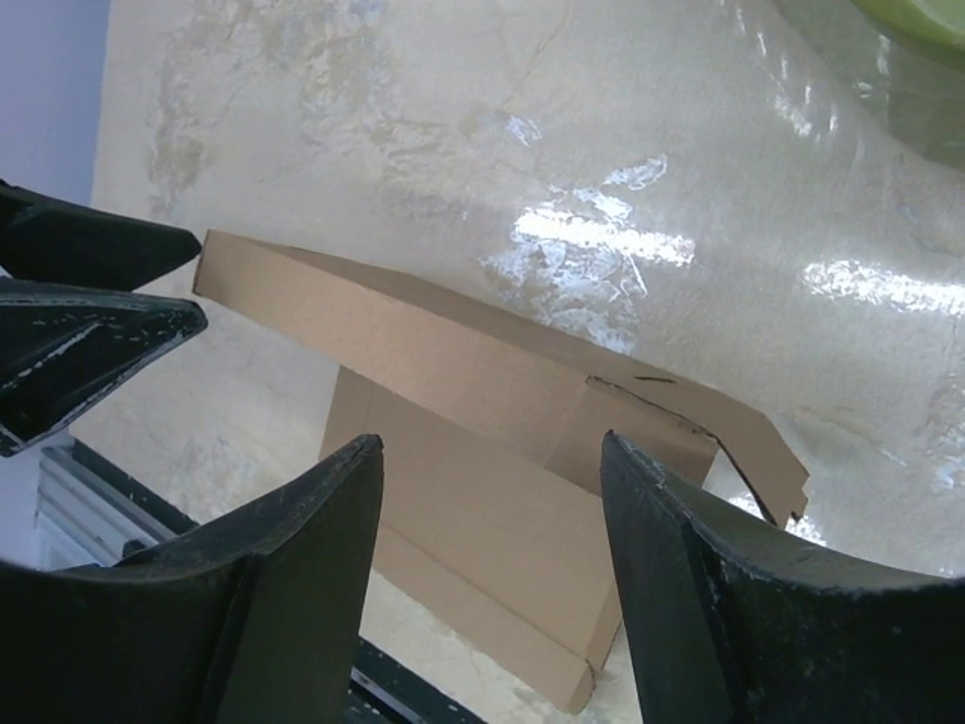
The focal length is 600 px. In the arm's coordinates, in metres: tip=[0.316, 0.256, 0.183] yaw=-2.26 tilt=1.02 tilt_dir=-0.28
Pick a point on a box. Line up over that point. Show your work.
Box: at (490, 406)
Going straight down, the gripper lands at: (537, 435)
Offset right in the picture ≈ -0.017 m
Offset up in the picture ≈ 0.008 m
Picture right, in the arm's axes = (cos(yaw), sin(yaw)) = (cos(-2.26), sin(-2.26)) = (-0.636, -0.772)
Picture up, in the arm's axes = (-sin(yaw), cos(yaw)) = (0.772, -0.636)
Move = offset right * picture right + offset up * picture up = -0.017 * (-0.636, -0.772) + 0.008 * (0.772, -0.636) = (0.017, 0.008) m
New position = tip + move = (0.316, 0.256) + (0.017, 0.008) = (0.333, 0.264) m
Length of the move = sqrt(0.017^2 + 0.008^2) = 0.019 m
Lined up already (within 0.02 m)? 0.019 < 0.02, so yes
